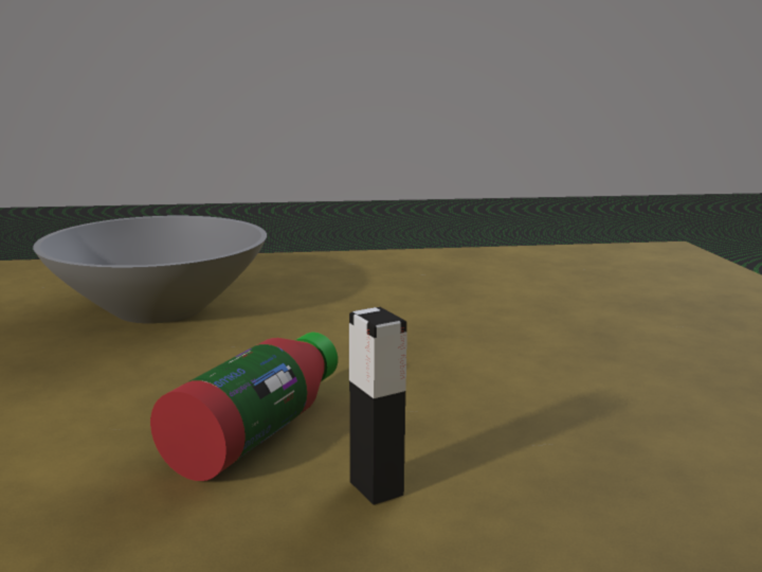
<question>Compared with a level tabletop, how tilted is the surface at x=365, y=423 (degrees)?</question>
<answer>90 degrees</answer>
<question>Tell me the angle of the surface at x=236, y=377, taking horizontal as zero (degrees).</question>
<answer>21 degrees</answer>
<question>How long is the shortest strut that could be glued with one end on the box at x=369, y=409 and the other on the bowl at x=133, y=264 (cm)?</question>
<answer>23cm</answer>
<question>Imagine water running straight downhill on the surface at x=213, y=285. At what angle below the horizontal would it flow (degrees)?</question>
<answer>47 degrees</answer>
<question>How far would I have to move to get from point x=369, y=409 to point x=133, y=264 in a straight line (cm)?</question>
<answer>39cm</answer>
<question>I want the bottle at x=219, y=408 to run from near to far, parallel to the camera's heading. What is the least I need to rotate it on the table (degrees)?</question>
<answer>27 degrees</answer>
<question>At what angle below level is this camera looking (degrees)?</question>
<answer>17 degrees</answer>
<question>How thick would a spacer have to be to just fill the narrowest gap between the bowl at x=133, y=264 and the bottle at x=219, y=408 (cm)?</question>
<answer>11cm</answer>
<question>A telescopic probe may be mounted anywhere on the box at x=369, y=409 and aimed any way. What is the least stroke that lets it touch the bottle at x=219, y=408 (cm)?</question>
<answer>5cm</answer>
